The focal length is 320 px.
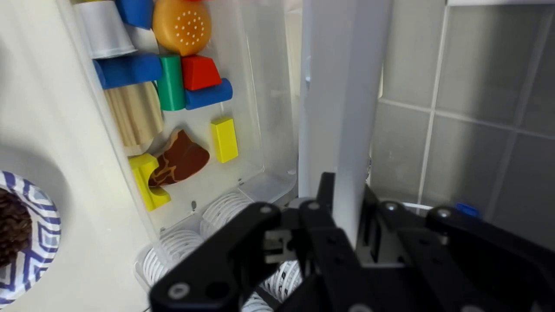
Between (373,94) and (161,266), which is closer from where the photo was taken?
(373,94)

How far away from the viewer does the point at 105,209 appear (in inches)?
15.20

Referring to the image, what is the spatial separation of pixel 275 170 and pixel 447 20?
0.339 meters

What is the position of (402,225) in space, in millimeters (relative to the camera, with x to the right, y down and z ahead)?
(43, 25, 113)

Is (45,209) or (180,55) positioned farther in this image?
(180,55)

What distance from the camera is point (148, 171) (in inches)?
14.32

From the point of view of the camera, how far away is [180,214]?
455 millimetres

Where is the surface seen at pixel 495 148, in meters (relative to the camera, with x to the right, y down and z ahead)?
(0.302, -0.012, 0.447)

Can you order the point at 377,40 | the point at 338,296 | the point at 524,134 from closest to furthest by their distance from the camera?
the point at 338,296 → the point at 377,40 → the point at 524,134

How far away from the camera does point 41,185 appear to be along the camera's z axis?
32.9 cm

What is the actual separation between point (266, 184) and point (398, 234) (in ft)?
1.479

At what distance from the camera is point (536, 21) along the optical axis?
35.8 cm

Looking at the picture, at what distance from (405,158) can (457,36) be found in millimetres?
215

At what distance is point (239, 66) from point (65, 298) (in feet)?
1.206

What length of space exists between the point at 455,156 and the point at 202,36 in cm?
40.7

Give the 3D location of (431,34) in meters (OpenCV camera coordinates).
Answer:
(0.206, -0.167, 0.434)

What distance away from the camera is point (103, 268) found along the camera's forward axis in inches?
16.21

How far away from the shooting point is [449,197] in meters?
0.537

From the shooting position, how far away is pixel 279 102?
20.59 inches

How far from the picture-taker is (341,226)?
153 millimetres

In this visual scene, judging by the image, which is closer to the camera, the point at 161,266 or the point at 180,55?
the point at 180,55

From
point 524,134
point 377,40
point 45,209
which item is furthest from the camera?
point 524,134

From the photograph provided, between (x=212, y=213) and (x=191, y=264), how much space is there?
40.2 cm
